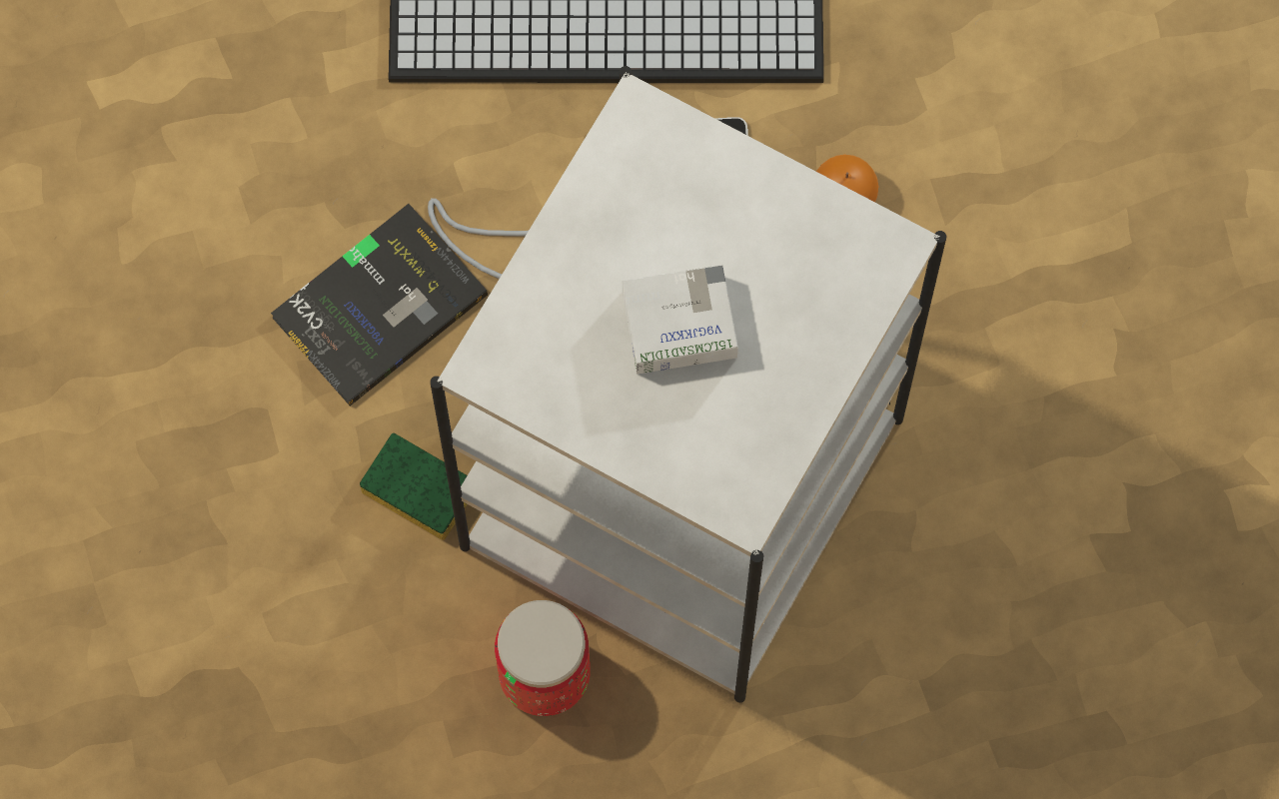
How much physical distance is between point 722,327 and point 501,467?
0.281 meters

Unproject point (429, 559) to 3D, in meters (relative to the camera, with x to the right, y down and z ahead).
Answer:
(-0.202, 0.154, 3.498)

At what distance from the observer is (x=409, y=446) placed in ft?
11.486

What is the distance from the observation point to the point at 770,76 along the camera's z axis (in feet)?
11.916

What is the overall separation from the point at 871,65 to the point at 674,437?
2.570ft

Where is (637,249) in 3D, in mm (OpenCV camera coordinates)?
(-2, -125, 3037)

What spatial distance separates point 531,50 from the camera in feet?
11.942

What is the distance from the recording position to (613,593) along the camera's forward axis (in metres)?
3.475

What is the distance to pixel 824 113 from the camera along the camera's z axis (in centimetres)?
363.5

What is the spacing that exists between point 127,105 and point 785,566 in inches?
33.44

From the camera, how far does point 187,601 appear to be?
3486 millimetres

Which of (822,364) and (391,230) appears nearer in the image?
(822,364)

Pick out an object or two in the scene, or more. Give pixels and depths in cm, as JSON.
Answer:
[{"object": "jar", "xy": [543, 657], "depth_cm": 334.1}, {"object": "sponge", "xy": [412, 485], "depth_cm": 348.9}]

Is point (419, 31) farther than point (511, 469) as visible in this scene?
Yes

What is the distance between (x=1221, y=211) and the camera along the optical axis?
3.604 m

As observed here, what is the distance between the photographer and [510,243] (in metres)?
3.594

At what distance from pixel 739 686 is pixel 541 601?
204 mm
